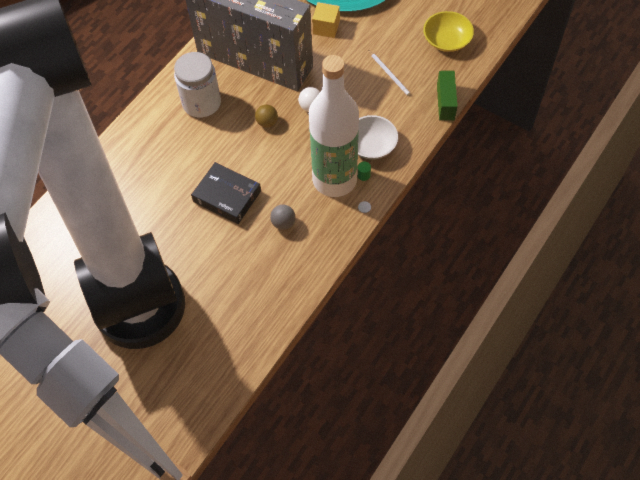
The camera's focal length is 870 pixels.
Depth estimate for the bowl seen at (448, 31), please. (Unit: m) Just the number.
1.61
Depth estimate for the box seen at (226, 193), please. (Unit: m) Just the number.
1.43
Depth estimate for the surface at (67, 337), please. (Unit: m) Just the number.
0.88
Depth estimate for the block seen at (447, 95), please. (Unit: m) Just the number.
1.50
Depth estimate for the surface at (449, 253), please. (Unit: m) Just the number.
2.12
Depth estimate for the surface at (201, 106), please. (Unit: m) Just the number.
1.50
